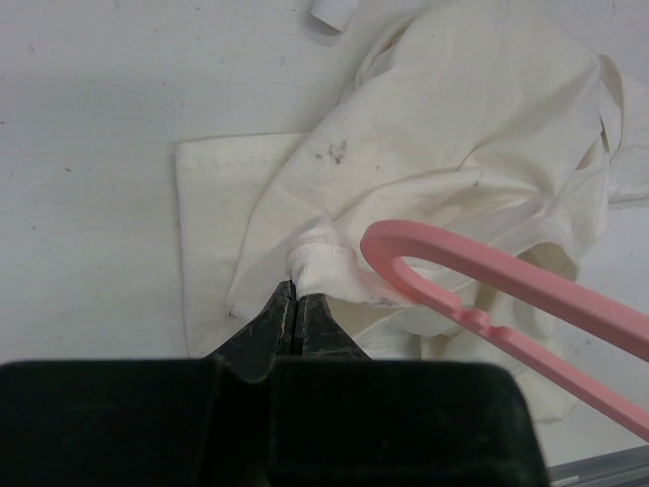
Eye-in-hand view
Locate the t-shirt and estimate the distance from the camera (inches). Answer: (328, 272), 5.4 inches
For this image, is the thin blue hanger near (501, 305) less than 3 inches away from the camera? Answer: Not in view
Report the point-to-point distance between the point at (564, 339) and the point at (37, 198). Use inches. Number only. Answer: 17.3
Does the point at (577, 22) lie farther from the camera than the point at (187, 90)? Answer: Yes
